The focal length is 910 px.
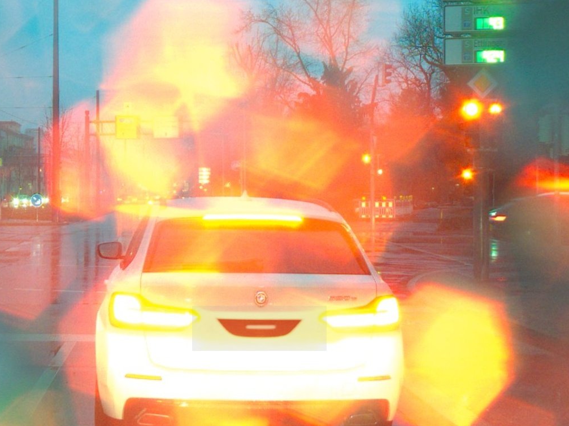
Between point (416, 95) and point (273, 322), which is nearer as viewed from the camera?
point (273, 322)

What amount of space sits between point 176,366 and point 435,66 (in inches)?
511

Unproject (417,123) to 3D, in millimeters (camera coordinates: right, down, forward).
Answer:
(2412, -1561, 17024)

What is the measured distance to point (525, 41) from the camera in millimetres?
16614

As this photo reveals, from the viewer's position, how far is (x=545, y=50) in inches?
654

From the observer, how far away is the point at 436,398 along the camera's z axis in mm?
4925

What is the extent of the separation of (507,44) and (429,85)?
58.7 inches

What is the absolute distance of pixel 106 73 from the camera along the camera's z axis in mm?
67520

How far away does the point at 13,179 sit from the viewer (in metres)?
47.4

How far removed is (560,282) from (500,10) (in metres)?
4.70

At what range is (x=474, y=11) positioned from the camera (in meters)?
16.7

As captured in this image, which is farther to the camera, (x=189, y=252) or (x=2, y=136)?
(x=2, y=136)

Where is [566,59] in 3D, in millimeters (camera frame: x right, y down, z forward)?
(4931, -2579, 16577)

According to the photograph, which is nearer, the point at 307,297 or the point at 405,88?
the point at 307,297

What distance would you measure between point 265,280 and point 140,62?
64.8 meters

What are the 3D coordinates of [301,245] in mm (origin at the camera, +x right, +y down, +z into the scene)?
(89, 163, 4941)

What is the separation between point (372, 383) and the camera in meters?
4.91

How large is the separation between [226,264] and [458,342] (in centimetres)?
128

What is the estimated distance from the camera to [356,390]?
490cm

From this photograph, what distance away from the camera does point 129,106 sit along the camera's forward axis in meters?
68.4

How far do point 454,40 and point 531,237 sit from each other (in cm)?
1081

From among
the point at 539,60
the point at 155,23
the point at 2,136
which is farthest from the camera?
the point at 155,23

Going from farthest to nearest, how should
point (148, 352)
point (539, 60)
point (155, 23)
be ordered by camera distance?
point (155, 23) → point (539, 60) → point (148, 352)
